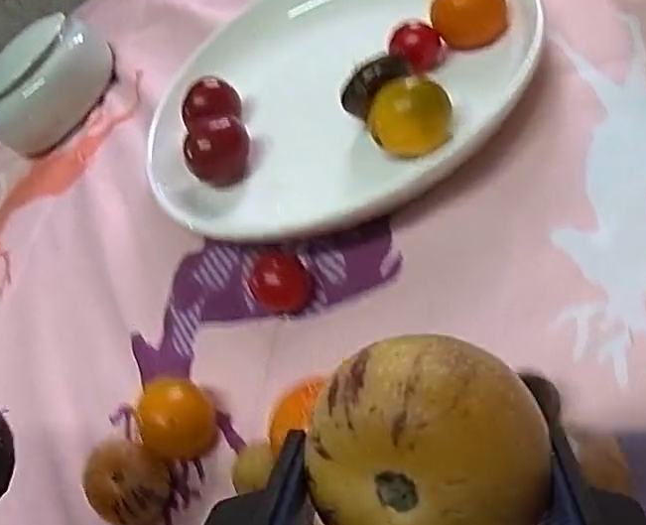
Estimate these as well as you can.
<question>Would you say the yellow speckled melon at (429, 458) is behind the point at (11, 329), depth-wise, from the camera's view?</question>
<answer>nope</answer>
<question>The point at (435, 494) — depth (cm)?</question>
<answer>9.0cm</answer>
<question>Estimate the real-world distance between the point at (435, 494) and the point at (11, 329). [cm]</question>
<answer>40.3cm</answer>
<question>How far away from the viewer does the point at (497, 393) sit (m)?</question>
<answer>0.096m</answer>
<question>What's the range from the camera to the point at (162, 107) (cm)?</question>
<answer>40.5cm</answer>
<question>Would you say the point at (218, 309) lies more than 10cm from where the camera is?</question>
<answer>yep</answer>
